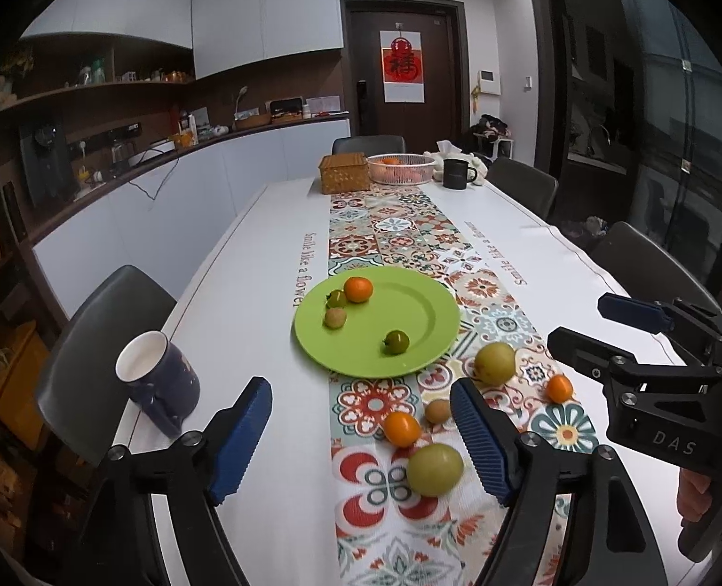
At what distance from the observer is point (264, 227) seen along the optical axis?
712 millimetres

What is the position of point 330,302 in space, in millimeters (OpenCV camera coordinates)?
(-41, 14, 398)

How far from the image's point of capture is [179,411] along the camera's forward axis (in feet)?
0.858

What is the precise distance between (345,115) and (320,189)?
1157 millimetres

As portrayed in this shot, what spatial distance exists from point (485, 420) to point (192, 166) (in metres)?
1.684

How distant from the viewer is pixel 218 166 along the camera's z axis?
1581 mm

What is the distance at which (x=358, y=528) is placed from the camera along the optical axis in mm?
183

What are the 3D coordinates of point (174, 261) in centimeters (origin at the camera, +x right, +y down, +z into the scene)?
(-86.0, -15.4, 113.1)

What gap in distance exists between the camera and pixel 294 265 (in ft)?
1.760

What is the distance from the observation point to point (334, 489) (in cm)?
21.5

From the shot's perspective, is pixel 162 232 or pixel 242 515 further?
pixel 162 232

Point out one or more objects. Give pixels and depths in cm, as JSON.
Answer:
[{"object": "small brownish fruit", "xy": [335, 318], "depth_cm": 37.1}, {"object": "small brown fruit", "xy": [437, 410], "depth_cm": 25.4}, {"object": "green plate", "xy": [425, 316], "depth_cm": 38.6}, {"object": "white basket", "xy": [400, 167], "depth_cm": 87.9}, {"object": "wicker box", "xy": [344, 172], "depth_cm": 86.0}, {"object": "dark blue mug", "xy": [160, 381], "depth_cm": 23.7}]

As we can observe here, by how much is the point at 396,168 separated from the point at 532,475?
94.9cm

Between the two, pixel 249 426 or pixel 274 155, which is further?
pixel 274 155

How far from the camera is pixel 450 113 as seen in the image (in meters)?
2.033

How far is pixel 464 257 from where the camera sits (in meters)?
0.521

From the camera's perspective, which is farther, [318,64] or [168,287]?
[318,64]

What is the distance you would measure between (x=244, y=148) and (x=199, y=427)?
1.922 m
